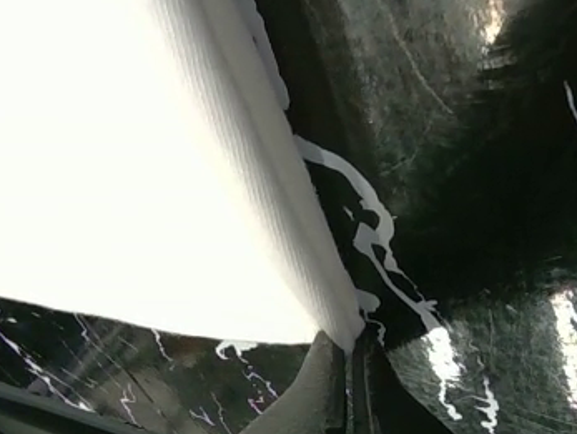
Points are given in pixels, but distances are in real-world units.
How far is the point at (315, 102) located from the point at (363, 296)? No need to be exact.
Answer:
0.05 m.
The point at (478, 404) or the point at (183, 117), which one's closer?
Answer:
The point at (183, 117).
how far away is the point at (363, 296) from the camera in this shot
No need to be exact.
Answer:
0.14 m.
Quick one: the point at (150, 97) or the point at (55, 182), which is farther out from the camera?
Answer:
The point at (55, 182).
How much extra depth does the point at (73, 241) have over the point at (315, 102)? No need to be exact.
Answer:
0.07 m.
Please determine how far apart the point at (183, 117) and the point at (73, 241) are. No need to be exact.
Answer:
0.08 m.
